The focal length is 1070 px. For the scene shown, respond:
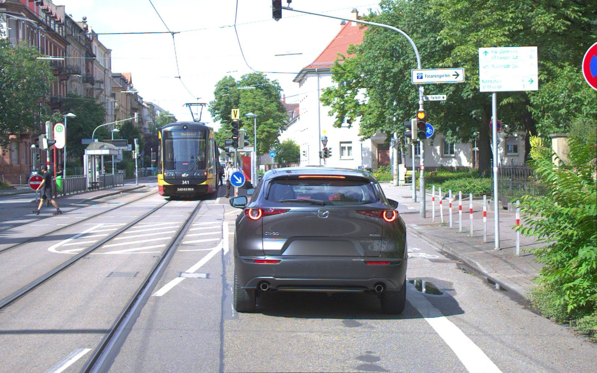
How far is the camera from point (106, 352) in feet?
28.7

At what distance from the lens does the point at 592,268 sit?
1033 cm

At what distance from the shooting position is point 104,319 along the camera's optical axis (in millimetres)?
10440

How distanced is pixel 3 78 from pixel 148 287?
62645 millimetres

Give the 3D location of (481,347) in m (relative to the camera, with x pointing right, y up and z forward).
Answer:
(1.61, -1.42, 9.25)

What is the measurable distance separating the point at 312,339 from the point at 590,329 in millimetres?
2680

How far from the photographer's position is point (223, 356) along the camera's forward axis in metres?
8.50

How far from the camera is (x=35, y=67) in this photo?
239 feet

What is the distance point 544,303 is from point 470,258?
611 centimetres

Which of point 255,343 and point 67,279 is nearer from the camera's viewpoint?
point 255,343

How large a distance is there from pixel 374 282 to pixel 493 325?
1.34 m

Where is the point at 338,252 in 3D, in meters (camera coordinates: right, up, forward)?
(0.41, -0.69, 10.54)

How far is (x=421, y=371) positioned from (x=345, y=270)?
250 centimetres

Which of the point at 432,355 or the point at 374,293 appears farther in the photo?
the point at 374,293

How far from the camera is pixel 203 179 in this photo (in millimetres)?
46635

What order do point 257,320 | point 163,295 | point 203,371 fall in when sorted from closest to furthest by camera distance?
point 203,371, point 257,320, point 163,295

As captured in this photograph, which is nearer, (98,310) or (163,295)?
(98,310)

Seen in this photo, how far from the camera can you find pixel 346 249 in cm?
1050

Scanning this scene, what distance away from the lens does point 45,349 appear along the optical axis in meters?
8.78

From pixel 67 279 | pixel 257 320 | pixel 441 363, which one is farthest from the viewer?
pixel 67 279

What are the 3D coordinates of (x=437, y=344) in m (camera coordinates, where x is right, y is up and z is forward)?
(1.25, -1.42, 9.43)

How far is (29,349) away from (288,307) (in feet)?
9.58

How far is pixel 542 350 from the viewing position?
30.2 ft
